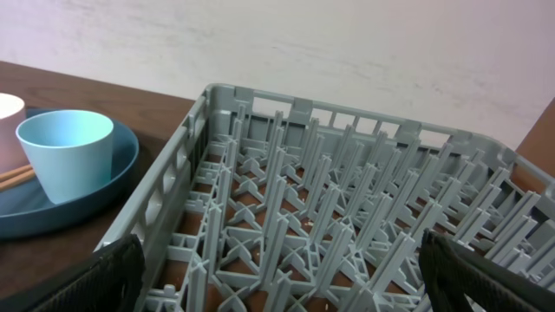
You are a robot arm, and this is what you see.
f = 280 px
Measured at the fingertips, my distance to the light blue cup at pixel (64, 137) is 30.8 cm.
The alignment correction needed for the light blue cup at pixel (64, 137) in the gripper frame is 22.6 cm to the left and 3.6 cm down.
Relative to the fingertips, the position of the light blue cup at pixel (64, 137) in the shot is higher.
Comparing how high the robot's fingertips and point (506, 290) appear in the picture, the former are higher.
